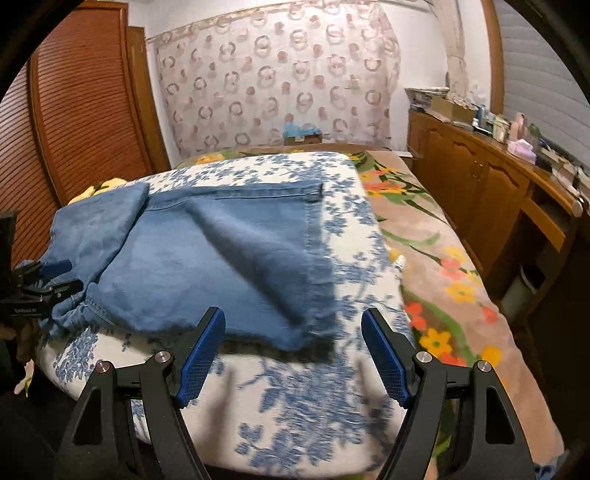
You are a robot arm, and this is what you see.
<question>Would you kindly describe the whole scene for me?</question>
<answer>A piece of blue denim clothing lies on a blue-and-white floral cloth on a bed, over a more colourful flowered cover. A slatted wooden wardrobe stands on the left, and a wooden cabinet with assorted items on top runs along the right. A patterned curtain hangs at the back, and black gripper parts with blue pads reach in from the front.</answer>
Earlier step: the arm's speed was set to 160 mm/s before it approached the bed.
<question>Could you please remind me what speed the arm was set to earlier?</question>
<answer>The arm's speed was set to 160 mm/s.</answer>
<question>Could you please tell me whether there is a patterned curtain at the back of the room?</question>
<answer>Yes, there is.</answer>
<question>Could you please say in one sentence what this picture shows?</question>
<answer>A wide-angle view of a bedroom shows folded blue denim lying on a bed with floral fabrics, with black and blue gripper jaws in the foreground.</answer>
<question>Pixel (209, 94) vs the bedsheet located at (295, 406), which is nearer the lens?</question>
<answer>The bedsheet located at (295, 406) sits closer.</answer>
